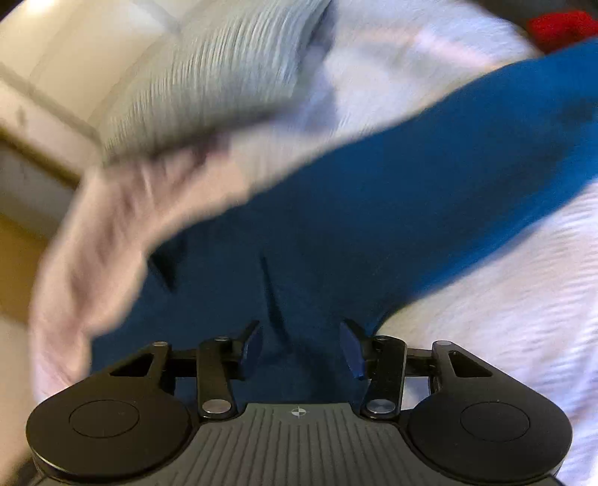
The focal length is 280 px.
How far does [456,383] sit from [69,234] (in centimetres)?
64.9

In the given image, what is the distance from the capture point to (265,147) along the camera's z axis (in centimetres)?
29.6

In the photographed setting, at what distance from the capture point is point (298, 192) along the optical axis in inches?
9.19

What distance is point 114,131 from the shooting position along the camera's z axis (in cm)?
34.7

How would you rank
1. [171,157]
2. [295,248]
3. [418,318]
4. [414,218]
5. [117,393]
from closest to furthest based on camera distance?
[117,393] < [418,318] < [414,218] < [295,248] < [171,157]

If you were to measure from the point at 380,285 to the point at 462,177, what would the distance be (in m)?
0.090

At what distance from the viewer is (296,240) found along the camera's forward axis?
0.709 feet

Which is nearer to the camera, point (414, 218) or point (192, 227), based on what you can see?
point (414, 218)

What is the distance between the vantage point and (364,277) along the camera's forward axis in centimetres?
17.2

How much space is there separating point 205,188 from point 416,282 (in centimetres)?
29.5

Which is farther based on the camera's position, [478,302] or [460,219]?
[460,219]

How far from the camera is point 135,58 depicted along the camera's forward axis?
1.179 meters

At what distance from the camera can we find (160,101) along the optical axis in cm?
29.4

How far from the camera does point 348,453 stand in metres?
0.043

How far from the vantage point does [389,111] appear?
8.65 inches

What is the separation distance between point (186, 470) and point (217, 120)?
35.8cm

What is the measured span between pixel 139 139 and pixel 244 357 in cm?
40.1

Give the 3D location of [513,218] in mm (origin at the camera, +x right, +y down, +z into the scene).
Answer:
(121, -23, 122)

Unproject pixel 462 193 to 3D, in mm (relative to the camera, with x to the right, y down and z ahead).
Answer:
(101, -40, 149)

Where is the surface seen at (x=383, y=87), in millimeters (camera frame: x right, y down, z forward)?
(85, -173, 234)

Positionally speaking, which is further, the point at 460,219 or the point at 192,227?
the point at 192,227

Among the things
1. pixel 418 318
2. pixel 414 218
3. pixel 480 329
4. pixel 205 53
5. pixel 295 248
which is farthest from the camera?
pixel 205 53

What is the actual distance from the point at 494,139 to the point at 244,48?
0.259m
